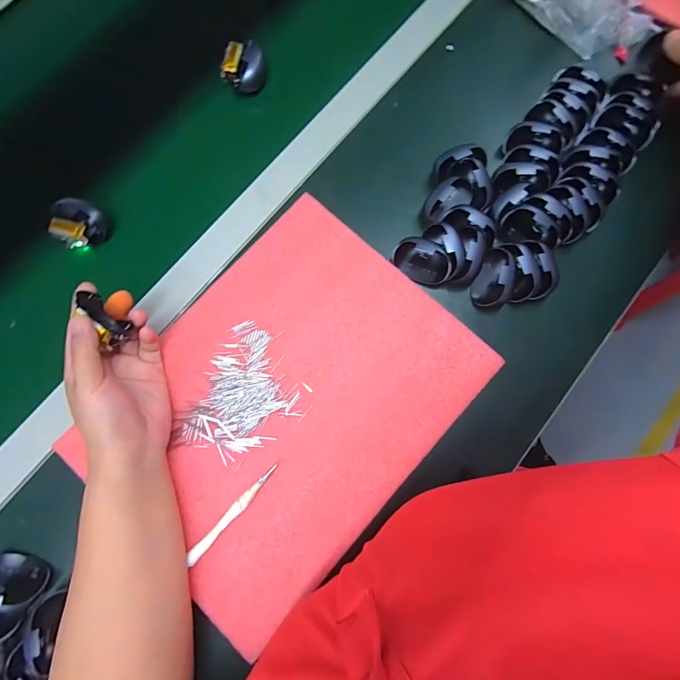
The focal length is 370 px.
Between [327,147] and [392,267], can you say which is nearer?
[392,267]

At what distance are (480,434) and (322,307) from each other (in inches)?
7.63

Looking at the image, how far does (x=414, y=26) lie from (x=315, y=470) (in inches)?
20.34

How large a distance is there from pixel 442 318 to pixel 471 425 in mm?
106

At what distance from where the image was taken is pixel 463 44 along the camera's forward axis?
43.4cm

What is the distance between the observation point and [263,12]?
0.53m

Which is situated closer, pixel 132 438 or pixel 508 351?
pixel 132 438

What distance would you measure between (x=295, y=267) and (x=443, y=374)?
18.0cm

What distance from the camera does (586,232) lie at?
369mm

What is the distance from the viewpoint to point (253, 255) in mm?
374

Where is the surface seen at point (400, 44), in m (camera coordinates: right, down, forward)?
(0.072, -0.348, 0.433)

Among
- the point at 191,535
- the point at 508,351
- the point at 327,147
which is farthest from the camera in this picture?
the point at 327,147

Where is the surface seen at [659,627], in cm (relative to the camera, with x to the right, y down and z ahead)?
(11.6, 10.4, 13.3)

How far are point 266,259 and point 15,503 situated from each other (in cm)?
33.1

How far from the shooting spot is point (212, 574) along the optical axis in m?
0.32

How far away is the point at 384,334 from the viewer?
0.36 m

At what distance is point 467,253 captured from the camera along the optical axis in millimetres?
355

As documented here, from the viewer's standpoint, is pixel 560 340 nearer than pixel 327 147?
Yes

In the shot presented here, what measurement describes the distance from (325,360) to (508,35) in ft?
1.46

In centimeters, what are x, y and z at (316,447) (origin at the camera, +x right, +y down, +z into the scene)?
(-2.2, 10.0, 34.1)

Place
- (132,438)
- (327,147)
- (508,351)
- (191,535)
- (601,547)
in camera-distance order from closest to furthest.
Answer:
(601,547) < (132,438) < (191,535) < (508,351) < (327,147)

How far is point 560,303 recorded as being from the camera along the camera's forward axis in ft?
1.22

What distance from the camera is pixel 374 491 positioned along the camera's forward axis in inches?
13.11
